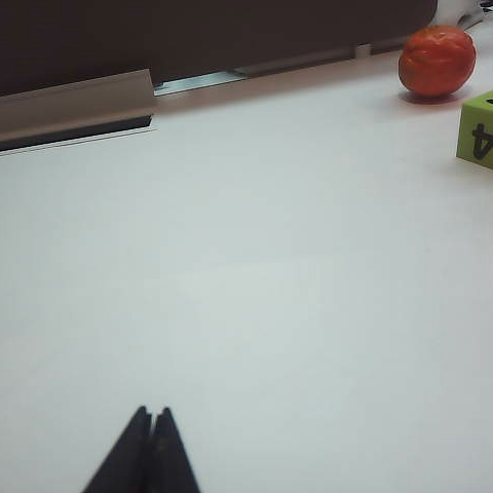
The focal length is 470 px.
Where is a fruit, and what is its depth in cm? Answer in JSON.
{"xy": [438, 57], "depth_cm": 49.3}
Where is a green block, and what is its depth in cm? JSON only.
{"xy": [491, 117], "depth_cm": 37.7}
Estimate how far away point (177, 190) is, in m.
0.473
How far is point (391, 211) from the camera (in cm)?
37.2
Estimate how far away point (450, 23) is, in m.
0.709
